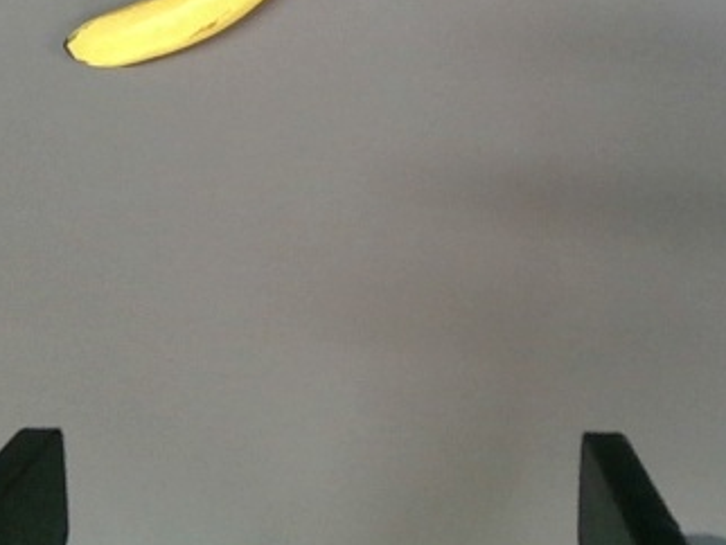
1. Which direction, right or left, do you sweep the banana to get it farther from the gripper, as the camera sees it?
Left
2. Turn this photo upside down. Is the gripper then to the left or right of the banana?
Left
